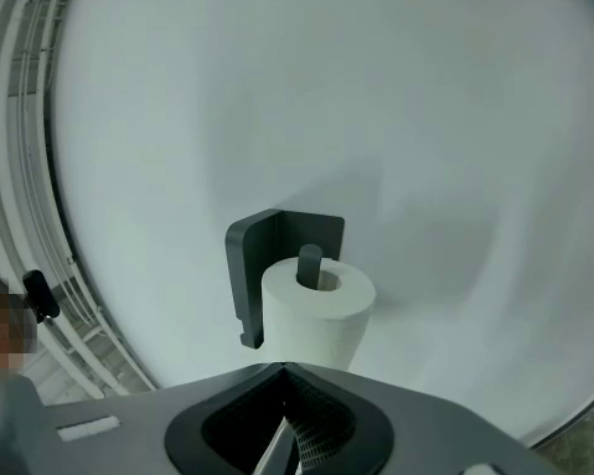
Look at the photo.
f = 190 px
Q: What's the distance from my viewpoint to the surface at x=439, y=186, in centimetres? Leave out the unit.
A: 16.5
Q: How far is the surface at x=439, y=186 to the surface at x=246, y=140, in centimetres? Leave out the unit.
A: 20.8
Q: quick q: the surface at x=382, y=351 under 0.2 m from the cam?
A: No
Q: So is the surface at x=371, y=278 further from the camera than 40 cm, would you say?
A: No
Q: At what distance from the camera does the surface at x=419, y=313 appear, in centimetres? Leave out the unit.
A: 21.3
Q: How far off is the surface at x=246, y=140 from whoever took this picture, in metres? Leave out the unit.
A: 0.199
